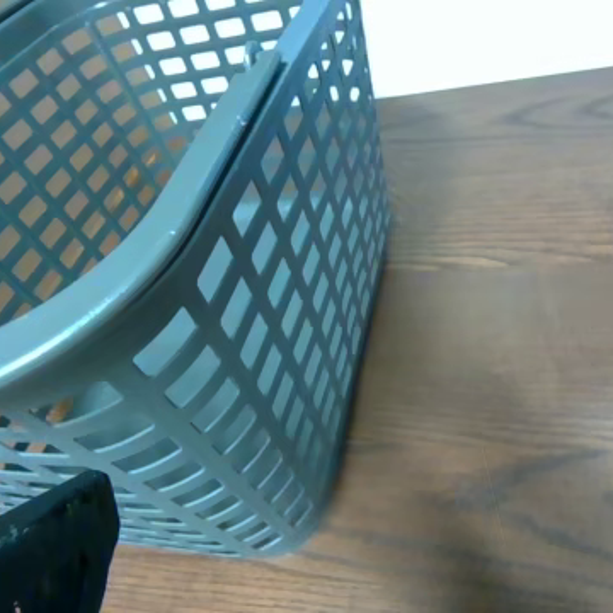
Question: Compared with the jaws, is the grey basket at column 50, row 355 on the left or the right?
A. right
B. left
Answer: B

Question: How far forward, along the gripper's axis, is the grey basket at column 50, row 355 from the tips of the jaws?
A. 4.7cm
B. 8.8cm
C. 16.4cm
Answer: A

